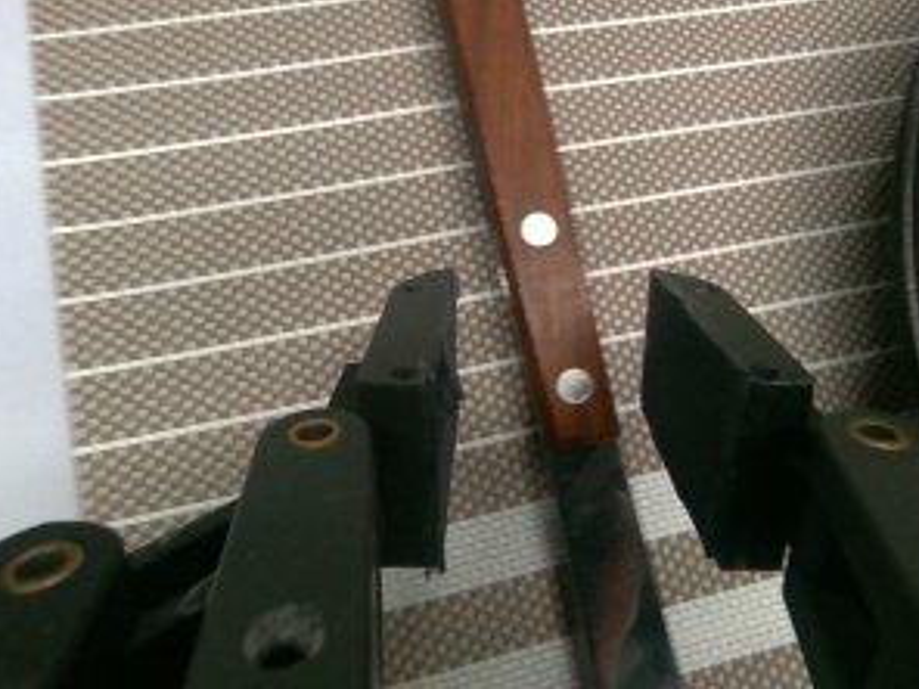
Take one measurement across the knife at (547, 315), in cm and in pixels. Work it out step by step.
True size ≈ 1.1 cm
Endpoints: (519, 322), (589, 307)
Size in pixels = √((589 − 519)² + (322 − 307)²) = 72 px
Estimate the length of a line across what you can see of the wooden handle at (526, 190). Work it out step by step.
True size ≈ 1.2 cm
Endpoints: (488, 200), (564, 182)
Size in pixels = √((564 − 488)² + (200 − 182)²) = 78 px
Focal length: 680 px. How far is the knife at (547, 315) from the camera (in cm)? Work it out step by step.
Distance = focal length × true size ÷ size in pixels = 680 × 1.1 ÷ 72 = 10.4 cm
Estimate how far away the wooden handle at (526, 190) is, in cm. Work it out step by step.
Distance = focal length × true size ÷ size in pixels = 680 × 1.2 ÷ 78 = 10.5 cm
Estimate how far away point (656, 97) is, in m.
0.135
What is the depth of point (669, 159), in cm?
13.3
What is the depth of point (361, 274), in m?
0.122
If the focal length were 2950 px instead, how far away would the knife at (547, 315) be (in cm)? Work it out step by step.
Distance = focal length × true size ÷ size in pixels = 2950 × 1.1 ÷ 72 = 45.1 cm
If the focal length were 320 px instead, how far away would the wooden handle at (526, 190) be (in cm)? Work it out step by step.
Distance = focal length × true size ÷ size in pixels = 320 × 1.2 ÷ 78 = 4.9 cm
